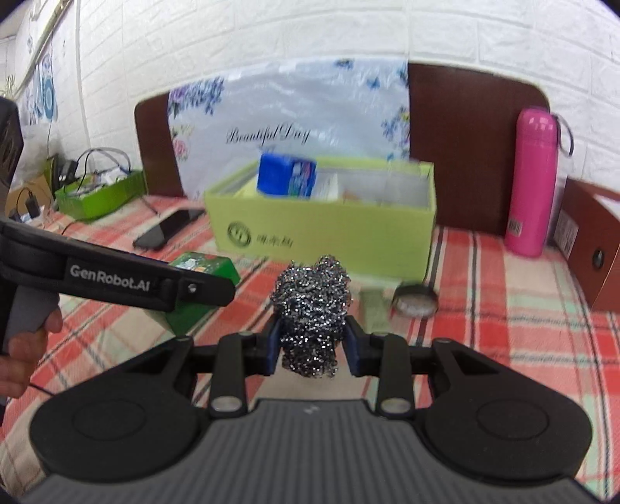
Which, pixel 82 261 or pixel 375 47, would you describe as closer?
pixel 82 261

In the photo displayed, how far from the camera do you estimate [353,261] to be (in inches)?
12.55

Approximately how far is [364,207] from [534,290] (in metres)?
0.225

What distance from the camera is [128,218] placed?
537 mm

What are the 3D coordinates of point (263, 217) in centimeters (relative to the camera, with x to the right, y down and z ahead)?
(-5.4, -3.9, 32.9)

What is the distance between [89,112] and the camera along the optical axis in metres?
0.676

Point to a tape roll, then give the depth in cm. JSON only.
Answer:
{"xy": [414, 301], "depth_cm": 25.8}

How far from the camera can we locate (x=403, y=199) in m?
0.408

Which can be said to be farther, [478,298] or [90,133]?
[90,133]

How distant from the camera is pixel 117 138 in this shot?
66.6 centimetres

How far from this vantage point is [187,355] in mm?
77

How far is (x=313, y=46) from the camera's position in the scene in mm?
374

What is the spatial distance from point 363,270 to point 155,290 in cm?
25.2

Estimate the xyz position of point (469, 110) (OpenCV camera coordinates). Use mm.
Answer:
(217, -192, 316)

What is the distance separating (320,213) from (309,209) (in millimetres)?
12

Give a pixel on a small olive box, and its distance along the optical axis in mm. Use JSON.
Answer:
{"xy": [374, 310], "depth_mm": 250}

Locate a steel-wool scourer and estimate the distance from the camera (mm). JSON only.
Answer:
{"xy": [310, 310], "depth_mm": 138}

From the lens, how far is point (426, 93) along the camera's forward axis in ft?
1.085

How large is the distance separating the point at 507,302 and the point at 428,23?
382 millimetres

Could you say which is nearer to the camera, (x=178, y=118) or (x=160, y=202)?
(x=178, y=118)
